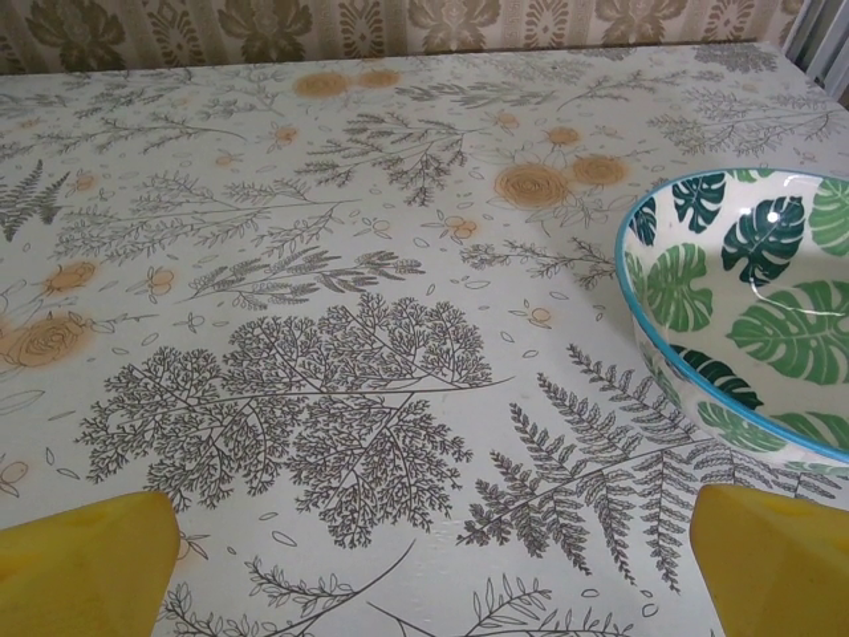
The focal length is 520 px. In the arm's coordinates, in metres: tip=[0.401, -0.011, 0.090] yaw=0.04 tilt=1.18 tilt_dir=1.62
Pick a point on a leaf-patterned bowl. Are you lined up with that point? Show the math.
Leaf-patterned bowl: pixel (732, 258)
Where the gripper would land, going straight down: (441, 618)
Offset right in the picture ≈ 0.120 m
Offset up in the picture ≈ 0.117 m
Picture right, in the arm's axes = (cos(yaw), sin(yaw)) = (cos(0.04), sin(0.04)) = (0.999, 0.040)
Picture up, in the arm's axes = (-sin(yaw), cos(yaw)) = (-0.040, 0.999)
Move = offset right × picture right + offset up × picture up = 0.120 × (0.999, 0.040) + 0.117 × (-0.040, 0.999) = (0.115, 0.122) m
New position = tip + move = (0.401, -0.011) + (0.115, 0.122) = (0.516, 0.111) m
Distance to move = √(0.115² + 0.122²) = 0.168 m
Lined up (within 0.02 m)? 0.168 ≥ 0.02, so no
